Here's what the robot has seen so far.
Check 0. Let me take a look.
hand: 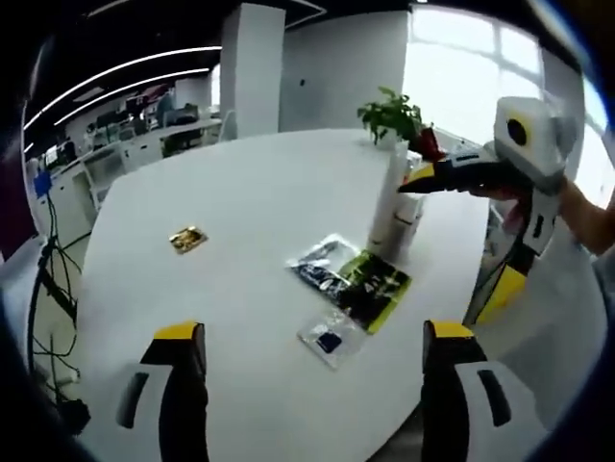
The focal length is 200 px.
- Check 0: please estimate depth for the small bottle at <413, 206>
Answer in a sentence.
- From the lens, the small bottle at <413, 206> is about 0.8 feet away.
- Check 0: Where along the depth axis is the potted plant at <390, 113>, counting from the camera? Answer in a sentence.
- The distance between the lens and the potted plant at <390, 113> is 2.8 feet.
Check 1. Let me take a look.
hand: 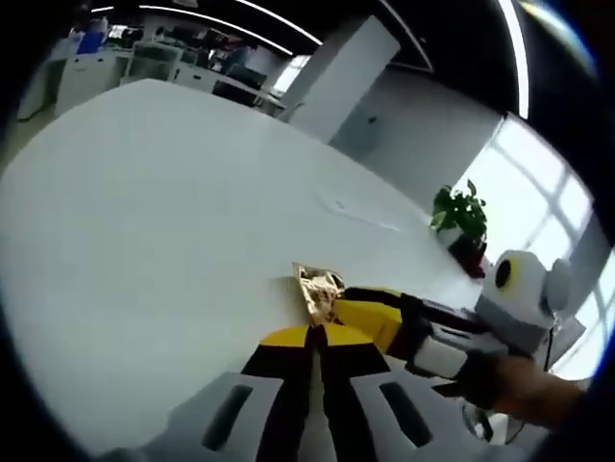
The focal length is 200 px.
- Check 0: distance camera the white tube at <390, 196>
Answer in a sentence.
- Measured from the camera, the white tube at <390, 196> is 0.8 feet away.
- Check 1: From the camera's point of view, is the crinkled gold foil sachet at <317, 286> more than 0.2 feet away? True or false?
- True.
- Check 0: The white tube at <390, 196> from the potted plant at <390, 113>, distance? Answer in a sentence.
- Between the white tube at <390, 196> and the potted plant at <390, 113>, the distance is 2.8 feet.
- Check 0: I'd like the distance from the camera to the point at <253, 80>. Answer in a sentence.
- The point at <253, 80> is at a depth of 7.1 feet.
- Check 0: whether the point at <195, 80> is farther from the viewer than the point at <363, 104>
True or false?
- True.
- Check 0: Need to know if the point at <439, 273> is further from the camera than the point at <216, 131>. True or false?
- False.
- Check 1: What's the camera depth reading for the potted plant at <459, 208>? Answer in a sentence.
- The camera's distance to the potted plant at <459, 208> comes out to 2.5 feet.
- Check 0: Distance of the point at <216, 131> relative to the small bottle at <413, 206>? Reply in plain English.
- Straight-line distance, the small bottle at <413, 206> to the point at <216, 131>: 11.5 feet.
